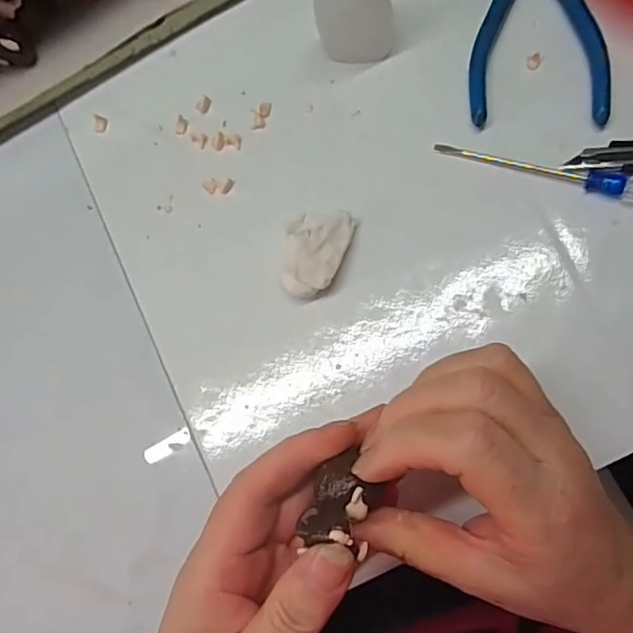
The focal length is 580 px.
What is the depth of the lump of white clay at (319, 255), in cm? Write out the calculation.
Endpoints: (335, 211), (301, 300)
Real size ≈ 4.5 cm
Apparent size = √((335 − 301)² + (300 − 211)²) = 95 px
Depth = focal length × real size / apparent size = 580 × 4.5 / 95 = 27.5 cm
